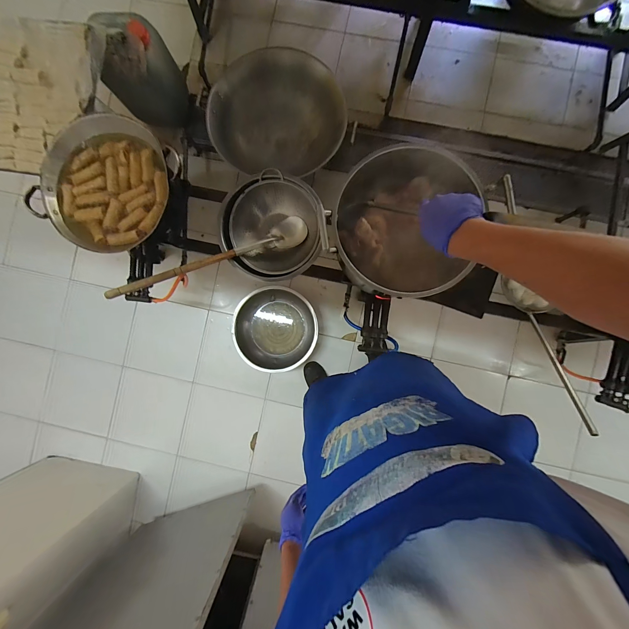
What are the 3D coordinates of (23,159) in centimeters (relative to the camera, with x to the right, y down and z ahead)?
(-108.4, -57.8, 104.6)

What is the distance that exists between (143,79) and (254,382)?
1.369 metres

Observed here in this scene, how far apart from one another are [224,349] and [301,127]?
1.159 m

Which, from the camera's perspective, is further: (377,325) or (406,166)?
(377,325)

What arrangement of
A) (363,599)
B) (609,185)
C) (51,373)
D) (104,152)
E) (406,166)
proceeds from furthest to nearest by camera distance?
(51,373)
(609,185)
(104,152)
(406,166)
(363,599)

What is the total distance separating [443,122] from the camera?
137.9 cm

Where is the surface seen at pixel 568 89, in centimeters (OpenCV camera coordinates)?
(120.1, -106.2, 132.9)

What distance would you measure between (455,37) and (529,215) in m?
0.890

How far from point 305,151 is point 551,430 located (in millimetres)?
1832

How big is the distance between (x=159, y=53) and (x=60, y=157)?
0.600m

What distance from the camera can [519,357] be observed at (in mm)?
1366

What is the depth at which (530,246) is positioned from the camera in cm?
32.0

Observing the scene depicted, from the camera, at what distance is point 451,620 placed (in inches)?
6.68

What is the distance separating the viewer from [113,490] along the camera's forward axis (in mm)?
1371

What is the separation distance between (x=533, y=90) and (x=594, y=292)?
178.0 centimetres

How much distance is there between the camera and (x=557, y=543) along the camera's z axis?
16.5 centimetres

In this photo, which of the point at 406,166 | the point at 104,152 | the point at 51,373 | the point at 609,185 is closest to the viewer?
the point at 406,166

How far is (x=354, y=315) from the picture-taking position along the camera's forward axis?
141.3cm

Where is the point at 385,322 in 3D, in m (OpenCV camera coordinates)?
(0.278, 0.033, 1.107)

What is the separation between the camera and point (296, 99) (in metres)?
1.304

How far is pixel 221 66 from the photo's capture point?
1.391 meters

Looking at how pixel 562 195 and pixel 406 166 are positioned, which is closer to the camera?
pixel 406 166

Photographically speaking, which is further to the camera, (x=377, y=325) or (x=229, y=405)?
(x=229, y=405)
